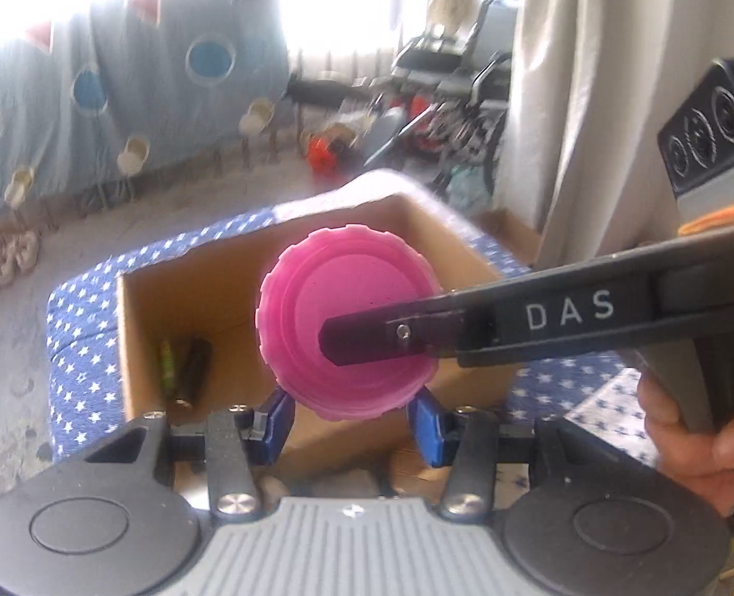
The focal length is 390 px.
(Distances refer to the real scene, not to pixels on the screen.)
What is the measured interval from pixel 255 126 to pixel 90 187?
2.899 feet

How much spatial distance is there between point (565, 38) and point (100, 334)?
50.23 inches

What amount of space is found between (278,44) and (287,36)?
9.0cm

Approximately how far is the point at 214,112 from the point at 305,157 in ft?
1.87

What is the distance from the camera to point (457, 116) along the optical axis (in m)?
1.32

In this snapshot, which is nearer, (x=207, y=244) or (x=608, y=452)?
(x=608, y=452)

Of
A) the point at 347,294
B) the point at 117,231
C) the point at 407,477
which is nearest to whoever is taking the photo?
the point at 347,294

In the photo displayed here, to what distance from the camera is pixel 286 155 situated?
1973mm

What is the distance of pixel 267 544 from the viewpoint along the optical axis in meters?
0.05

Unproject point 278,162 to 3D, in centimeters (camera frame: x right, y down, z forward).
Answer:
(-46.7, -72.3, 194.0)

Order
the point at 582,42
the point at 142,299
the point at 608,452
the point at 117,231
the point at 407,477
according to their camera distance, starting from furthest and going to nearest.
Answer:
the point at 117,231 → the point at 582,42 → the point at 142,299 → the point at 407,477 → the point at 608,452

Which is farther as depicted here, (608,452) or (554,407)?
(554,407)

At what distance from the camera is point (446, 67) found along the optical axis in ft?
5.30

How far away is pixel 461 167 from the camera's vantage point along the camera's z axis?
1534mm

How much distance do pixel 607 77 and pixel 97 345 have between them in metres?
1.30

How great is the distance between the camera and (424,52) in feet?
5.08

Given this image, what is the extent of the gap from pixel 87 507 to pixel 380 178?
774 mm

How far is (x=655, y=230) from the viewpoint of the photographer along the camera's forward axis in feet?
4.44

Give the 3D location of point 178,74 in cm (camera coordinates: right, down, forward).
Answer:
(-82.6, -99.5, 135.6)

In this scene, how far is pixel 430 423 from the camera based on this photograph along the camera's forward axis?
10.5 centimetres

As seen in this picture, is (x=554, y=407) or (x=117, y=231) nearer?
(x=554, y=407)

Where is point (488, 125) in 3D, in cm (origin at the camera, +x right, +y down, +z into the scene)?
(49.3, -69.4, 139.8)

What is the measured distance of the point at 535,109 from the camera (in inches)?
40.37
